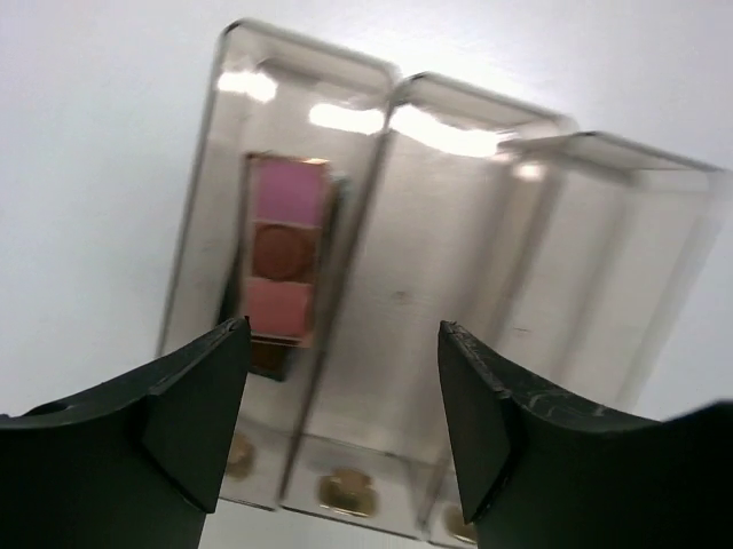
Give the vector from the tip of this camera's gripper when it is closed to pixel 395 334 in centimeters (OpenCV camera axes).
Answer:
(2.9, 1.9, 13.7)

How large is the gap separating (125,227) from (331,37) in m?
0.162

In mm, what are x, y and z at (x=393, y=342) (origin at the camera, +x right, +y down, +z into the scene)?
(23, 41, 287)

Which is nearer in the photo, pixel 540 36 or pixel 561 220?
pixel 540 36

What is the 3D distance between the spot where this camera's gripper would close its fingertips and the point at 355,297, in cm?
13.0

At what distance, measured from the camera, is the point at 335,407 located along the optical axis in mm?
297

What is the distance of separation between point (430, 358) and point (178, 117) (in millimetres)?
209

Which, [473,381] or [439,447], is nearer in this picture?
[473,381]

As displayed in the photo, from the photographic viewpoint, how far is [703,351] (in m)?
0.294

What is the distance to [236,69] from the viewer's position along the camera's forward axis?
0.803 ft

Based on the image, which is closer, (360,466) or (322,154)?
(322,154)

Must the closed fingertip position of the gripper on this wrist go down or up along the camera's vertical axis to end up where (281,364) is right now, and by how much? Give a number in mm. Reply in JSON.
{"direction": "down", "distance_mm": 34}

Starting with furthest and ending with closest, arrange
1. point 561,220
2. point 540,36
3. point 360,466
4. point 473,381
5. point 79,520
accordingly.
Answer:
point 360,466
point 561,220
point 540,36
point 473,381
point 79,520

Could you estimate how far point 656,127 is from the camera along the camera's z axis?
10.21 inches

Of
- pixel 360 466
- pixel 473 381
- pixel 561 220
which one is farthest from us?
pixel 360 466

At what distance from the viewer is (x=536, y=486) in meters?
0.065

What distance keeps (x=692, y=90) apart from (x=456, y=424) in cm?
26.0

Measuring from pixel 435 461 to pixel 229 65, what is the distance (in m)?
0.279

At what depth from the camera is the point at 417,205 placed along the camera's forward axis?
10.49 inches

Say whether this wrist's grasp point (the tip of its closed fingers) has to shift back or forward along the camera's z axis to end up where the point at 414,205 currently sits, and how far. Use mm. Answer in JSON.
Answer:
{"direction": "forward", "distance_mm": 117}

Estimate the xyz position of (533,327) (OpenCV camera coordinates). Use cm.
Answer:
(11.2, 3.1, 28.7)

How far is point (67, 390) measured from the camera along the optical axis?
11.44 inches

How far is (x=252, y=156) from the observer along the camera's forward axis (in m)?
0.233

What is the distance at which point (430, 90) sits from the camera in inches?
9.90

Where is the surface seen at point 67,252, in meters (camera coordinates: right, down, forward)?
(-0.176, -0.016, 0.269)

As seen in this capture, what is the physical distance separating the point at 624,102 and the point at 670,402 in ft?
0.657

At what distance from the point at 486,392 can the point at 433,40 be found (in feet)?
0.720
